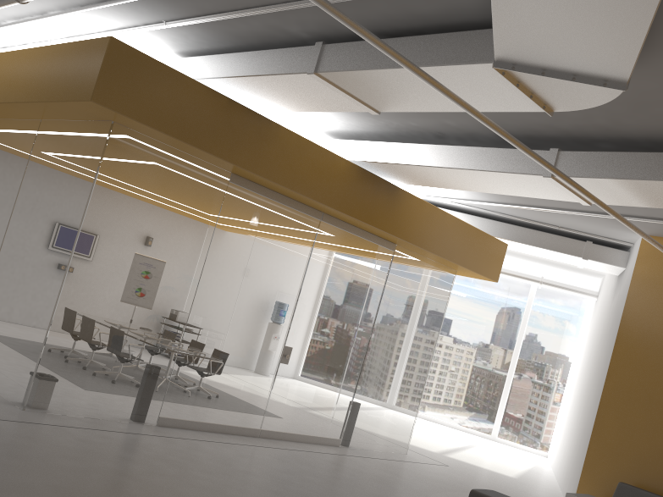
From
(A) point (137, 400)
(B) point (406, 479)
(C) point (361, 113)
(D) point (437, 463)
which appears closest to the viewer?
(A) point (137, 400)

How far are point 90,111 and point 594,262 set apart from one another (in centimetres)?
900

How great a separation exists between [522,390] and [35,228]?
1426 centimetres

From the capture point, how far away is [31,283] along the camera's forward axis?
8.61 meters

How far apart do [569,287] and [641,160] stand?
10.1 meters

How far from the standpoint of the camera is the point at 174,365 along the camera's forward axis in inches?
364

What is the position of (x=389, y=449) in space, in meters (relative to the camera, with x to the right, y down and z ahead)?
(0.98, 3.35, 12.46)

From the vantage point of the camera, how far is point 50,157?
30.0 ft

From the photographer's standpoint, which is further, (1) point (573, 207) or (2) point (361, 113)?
(1) point (573, 207)

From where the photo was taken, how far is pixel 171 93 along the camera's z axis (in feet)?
26.9

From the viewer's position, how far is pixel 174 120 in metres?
8.27

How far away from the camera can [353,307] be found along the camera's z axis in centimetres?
1140

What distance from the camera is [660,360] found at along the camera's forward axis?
11205 millimetres

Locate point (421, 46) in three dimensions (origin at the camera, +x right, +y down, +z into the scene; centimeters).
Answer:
(77, -173, 648)

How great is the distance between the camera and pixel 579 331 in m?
19.5

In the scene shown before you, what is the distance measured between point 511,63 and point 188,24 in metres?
3.95

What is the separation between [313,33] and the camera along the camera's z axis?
7461 mm

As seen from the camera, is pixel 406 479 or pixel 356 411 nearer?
pixel 406 479

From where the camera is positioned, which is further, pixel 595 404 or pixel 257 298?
pixel 595 404

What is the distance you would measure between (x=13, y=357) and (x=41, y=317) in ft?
2.15

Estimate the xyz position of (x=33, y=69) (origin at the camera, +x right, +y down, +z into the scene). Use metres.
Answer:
(-3.49, -2.10, 8.83)

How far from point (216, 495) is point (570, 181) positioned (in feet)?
14.8

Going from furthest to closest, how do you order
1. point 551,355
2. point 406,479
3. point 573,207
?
1. point 551,355
2. point 573,207
3. point 406,479
